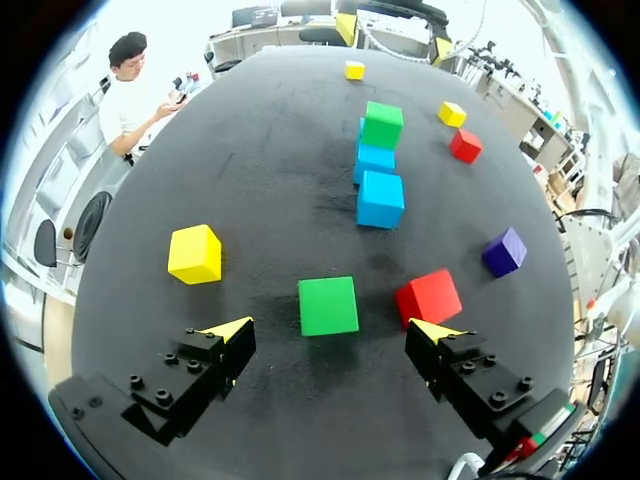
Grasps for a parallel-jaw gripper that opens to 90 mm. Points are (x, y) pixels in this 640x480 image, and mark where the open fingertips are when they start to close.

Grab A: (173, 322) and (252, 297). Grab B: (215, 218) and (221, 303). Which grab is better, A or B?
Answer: B

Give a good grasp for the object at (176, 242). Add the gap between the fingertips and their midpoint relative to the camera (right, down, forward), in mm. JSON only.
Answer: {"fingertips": [[168, 274], [241, 248]], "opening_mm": 68, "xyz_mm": [-96, 13, 136]}

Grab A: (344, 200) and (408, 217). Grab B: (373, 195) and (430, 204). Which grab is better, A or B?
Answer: A

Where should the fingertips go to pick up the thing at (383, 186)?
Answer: [[343, 202], [407, 211]]

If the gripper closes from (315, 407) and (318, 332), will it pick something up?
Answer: No

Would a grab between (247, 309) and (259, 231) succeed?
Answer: No

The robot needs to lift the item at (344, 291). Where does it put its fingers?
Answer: [[284, 311], [366, 308]]

